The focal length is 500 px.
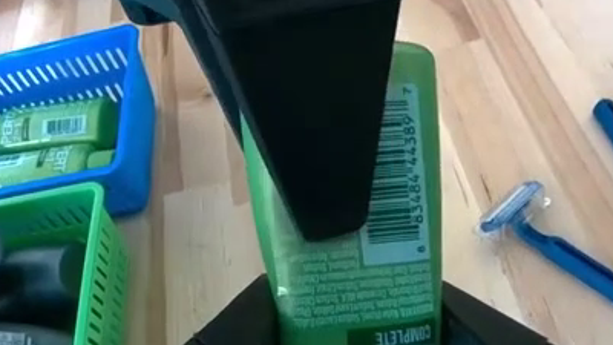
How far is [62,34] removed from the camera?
1.434ft

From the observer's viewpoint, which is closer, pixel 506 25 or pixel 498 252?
pixel 498 252

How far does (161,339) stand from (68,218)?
81 mm

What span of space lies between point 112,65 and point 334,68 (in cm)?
29.4

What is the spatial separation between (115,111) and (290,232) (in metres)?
0.289

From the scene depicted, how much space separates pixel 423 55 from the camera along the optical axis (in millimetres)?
91

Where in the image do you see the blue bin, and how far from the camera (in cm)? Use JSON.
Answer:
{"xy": [16, 131], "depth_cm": 33.0}

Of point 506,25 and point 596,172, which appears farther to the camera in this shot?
point 506,25

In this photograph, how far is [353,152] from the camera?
0.082 metres

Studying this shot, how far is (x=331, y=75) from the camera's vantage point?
77 mm

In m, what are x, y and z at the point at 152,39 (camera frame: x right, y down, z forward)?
(-0.125, -0.108, 0.412)

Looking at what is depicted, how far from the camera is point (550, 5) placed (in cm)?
35.6

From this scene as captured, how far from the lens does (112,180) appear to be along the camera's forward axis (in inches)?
10.24

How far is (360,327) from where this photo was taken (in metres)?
0.085

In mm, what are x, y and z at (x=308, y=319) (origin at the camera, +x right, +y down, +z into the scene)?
(0, 26, 85)

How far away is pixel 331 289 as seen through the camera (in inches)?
3.37

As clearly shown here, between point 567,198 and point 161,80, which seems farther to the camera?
point 161,80

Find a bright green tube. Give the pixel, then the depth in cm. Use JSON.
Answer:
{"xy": [360, 238], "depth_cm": 8.6}

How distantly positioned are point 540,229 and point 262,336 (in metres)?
0.226
